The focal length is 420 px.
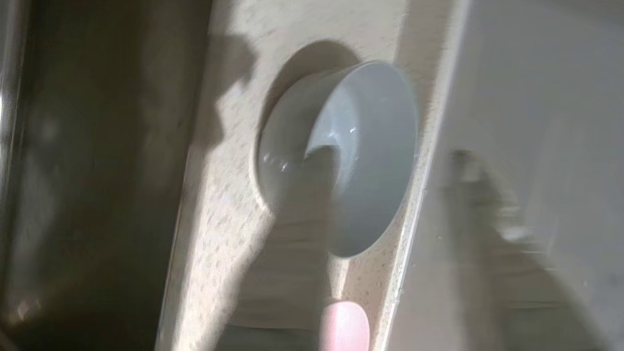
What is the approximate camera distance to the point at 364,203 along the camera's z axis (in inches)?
11.98

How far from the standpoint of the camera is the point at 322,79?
10.11 inches

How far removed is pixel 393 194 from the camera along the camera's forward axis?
0.995 ft

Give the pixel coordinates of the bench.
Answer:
(226, 228)

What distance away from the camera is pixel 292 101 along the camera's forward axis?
252 millimetres

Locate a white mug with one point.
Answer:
(350, 155)
